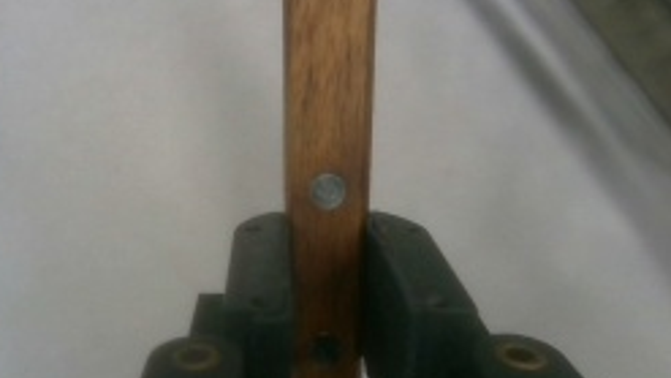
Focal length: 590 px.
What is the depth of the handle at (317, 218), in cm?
8.5
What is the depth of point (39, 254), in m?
0.177
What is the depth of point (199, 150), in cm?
17.7
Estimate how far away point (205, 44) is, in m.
0.185
